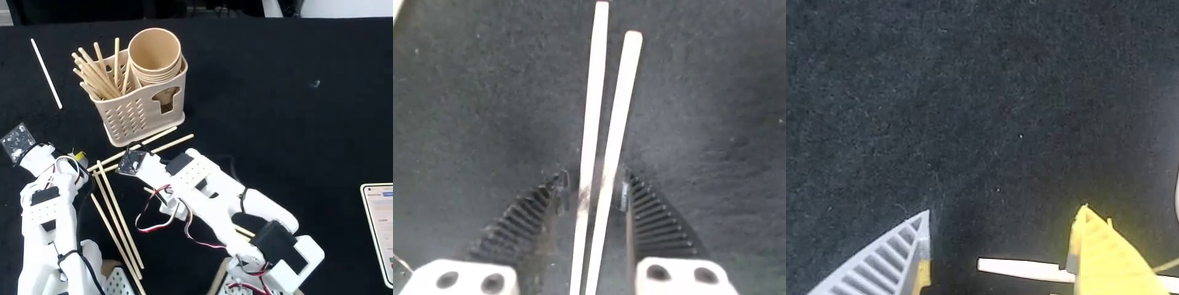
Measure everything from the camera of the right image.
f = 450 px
(1) Find the distance between the spot at (851,43) and the spot at (1139,48).
(A) 0.03m
(B) 0.11m
(C) 0.02m
(D) 0.06m
Solution: B
(2) From this vantage point, how far off is the spot at (1177,78)?
(A) 0.18m
(B) 0.34m
(C) 1.28m
(D) 0.66m
Solution: A
(3) Camera-to-spot at (851,43) range?
(A) 0.33m
(B) 0.70m
(C) 0.16m
Solution: C
(4) Give me the direct distance from the spot at (1177,78) to the spot at (797,7).
(A) 0.23m
(B) 0.14m
Solution: B
(5) Guess how far the spot at (1011,250) is from the lens.
(A) 0.10m
(B) 0.06m
(C) 0.25m
(D) 0.15m
Solution: D
(6) What's the depth of the spot at (797,7) in this frame?
(A) 0.15m
(B) 0.29m
Solution: A
